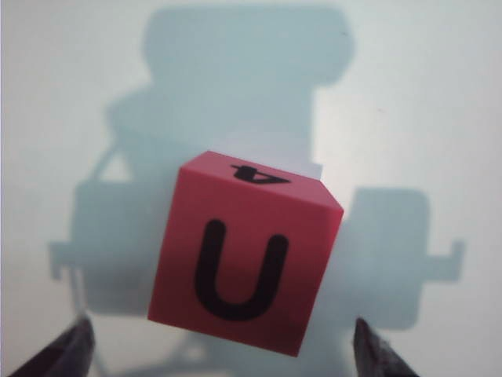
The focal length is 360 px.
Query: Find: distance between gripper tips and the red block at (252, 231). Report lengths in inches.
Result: 1.1 inches, roughly.
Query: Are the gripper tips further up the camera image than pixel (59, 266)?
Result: No.
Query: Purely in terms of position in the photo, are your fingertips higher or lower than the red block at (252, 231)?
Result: In the photo, the fingertips appear lower than the red block at (252, 231).
